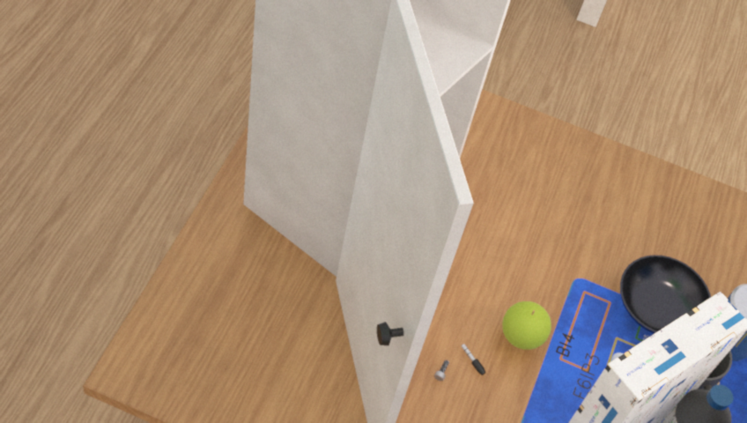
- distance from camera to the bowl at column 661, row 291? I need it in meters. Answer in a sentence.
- I'd estimate 1.70 m.
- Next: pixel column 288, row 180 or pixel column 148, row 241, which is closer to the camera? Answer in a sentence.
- Pixel column 288, row 180 is closer.
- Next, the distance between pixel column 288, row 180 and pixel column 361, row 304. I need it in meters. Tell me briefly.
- Around 0.22 m.
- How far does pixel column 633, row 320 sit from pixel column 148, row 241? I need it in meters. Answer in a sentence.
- It comes to 1.27 m.
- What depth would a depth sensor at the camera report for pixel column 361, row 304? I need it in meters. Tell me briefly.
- Roughly 1.47 m from the viewpoint.
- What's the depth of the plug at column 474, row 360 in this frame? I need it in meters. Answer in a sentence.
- The plug at column 474, row 360 sits about 1.58 m away.
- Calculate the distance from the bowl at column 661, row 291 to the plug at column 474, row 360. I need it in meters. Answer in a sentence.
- I get 0.33 m.
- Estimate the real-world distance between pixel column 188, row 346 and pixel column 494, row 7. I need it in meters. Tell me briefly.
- Just about 0.63 m.
